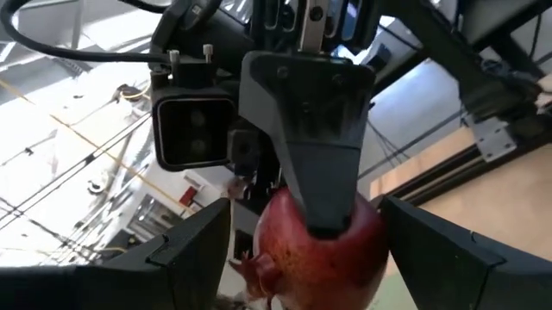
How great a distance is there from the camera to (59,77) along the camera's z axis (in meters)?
2.924

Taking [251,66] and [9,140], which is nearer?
[251,66]

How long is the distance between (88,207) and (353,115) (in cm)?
464.3

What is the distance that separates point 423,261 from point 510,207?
0.494 meters

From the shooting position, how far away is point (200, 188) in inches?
190.76

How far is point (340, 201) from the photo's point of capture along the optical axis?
0.080 m

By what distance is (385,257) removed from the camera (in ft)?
0.288

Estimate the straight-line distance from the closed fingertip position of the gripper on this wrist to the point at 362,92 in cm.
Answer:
5.3

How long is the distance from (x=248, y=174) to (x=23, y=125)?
408.1cm

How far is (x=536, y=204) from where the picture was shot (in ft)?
1.358

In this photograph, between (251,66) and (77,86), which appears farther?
(77,86)

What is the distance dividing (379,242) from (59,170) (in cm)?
448.4

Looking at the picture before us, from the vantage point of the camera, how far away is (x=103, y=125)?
3770 mm

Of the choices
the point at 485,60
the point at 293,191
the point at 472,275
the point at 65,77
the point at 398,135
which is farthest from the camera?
the point at 65,77

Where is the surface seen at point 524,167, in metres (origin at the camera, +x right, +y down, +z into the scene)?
(0.419, 0.016, 0.469)

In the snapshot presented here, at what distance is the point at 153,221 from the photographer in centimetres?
442.6

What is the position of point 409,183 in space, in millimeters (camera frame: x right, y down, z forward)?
(310, 62, 659)

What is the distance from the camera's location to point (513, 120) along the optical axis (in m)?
0.484

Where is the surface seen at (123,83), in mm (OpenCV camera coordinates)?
(-2148, -1042, 3855)

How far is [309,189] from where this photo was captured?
0.081 metres

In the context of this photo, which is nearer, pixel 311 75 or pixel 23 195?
pixel 311 75

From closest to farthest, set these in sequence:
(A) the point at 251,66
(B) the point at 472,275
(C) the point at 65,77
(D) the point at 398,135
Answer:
(B) the point at 472,275 → (A) the point at 251,66 → (D) the point at 398,135 → (C) the point at 65,77

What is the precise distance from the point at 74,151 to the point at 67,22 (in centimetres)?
162.3

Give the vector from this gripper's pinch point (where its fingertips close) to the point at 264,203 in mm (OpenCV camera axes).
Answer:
(-18, 6, 40)

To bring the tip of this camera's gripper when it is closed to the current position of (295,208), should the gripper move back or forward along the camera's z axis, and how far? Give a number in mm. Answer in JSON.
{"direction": "back", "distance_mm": 26}

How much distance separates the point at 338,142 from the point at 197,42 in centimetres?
15.0

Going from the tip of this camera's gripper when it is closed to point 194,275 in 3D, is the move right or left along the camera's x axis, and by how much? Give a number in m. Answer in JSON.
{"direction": "left", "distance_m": 0.032}
